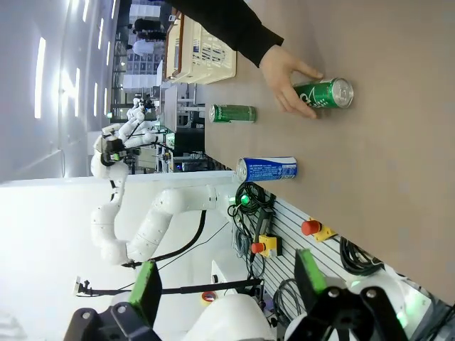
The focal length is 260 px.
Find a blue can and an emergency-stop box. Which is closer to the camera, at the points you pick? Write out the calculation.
Blue can: pixel (266, 170), depth ≈ 54.4 cm
Emergency-stop box: pixel (313, 229), depth ≈ 60.2 cm
Comparison: 54.4 < 60.2
Closer to the camera: blue can
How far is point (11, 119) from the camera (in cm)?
184.4
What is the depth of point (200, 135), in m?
2.891
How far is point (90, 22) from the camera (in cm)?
391.8
